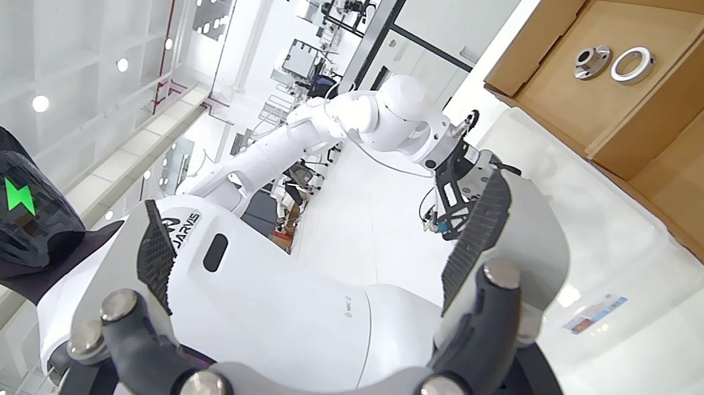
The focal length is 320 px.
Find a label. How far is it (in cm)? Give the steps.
Position in the image: (593, 313)
Endpoints: (568, 329), (617, 297)
Size in pixels = sqrt((617 - 568)**2 + (329 - 297)**2) = 59 px
Real size ~ 6.5 cm
Distance from the camera = focal length * real size / size in pixels = 320 * 6.5 / 59 = 35.3 cm
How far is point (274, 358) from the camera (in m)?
0.411
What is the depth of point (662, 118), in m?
0.311
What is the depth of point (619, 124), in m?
0.326
